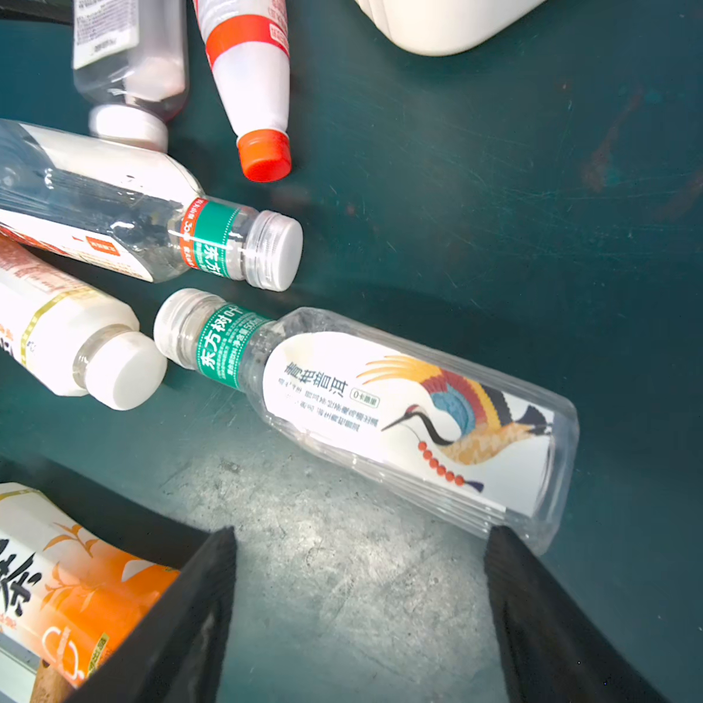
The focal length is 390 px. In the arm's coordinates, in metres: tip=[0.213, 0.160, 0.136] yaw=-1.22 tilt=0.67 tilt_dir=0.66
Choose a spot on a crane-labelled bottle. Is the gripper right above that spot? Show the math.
Crane-labelled bottle: pixel (396, 413)
Spot straight below the gripper: (386, 492)
Error right in the picture ≈ 0.005 m
Error up in the picture ≈ 0.028 m
Picture right, in the arm's axes = (cos(yaw), sin(yaw)) = (cos(-1.22), sin(-1.22)) = (0.344, -0.939)
Picture up, in the arm's axes = (-sin(yaw), cos(yaw)) = (0.939, 0.344)
Move = error right × picture right + error up × picture up = 0.005 × (0.344, -0.939) + 0.028 × (0.939, 0.344) = (0.028, 0.005) m
Target = tip + move = (0.213, 0.160) + (0.028, 0.005) = (0.241, 0.165) m
Distance to move = √(0.028² + 0.005²) = 0.028 m
Lined up (within 0.02 m)? 0.028 ≥ 0.02, so no
